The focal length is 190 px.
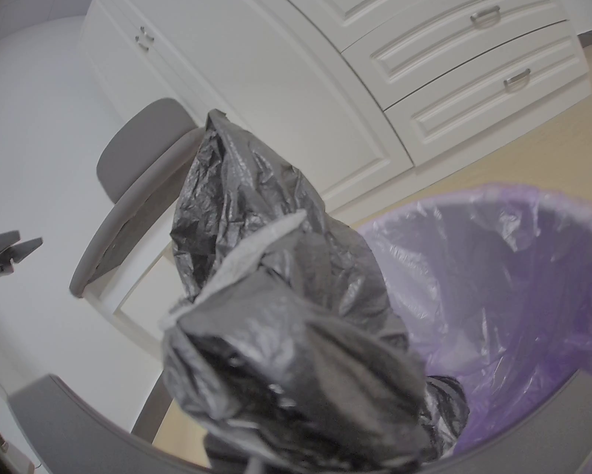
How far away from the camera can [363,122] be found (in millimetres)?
436

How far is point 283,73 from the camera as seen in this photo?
40.5cm

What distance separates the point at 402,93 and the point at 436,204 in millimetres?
444

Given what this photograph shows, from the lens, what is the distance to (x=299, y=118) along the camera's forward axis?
0.477 meters

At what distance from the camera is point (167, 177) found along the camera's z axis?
224 mm

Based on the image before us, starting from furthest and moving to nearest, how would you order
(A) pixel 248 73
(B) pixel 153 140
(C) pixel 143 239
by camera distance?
1. (B) pixel 153 140
2. (A) pixel 248 73
3. (C) pixel 143 239

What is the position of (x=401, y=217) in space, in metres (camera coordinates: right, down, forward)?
(0.075, -0.013, 0.124)

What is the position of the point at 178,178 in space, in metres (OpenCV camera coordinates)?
(-0.164, -0.078, 0.237)

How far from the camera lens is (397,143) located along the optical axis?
43.9 centimetres

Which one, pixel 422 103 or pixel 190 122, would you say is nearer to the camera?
pixel 422 103

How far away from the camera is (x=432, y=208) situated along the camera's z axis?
10.8 centimetres

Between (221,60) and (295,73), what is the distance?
0.238m

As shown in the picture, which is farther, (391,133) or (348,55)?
(391,133)

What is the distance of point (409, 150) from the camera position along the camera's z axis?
439mm

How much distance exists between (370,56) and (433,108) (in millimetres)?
203

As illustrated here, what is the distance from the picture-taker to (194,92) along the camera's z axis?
0.492 metres

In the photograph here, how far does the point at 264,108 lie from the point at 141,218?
1.457 feet

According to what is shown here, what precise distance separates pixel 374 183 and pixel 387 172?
0.053 meters

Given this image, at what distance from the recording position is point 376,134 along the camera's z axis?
17.47 inches

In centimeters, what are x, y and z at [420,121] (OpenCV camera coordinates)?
(31.5, -29.3, 38.1)

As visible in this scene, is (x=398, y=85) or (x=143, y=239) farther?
(x=398, y=85)

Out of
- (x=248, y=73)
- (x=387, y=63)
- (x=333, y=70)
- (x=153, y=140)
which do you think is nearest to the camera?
(x=387, y=63)

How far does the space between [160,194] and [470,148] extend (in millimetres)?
711
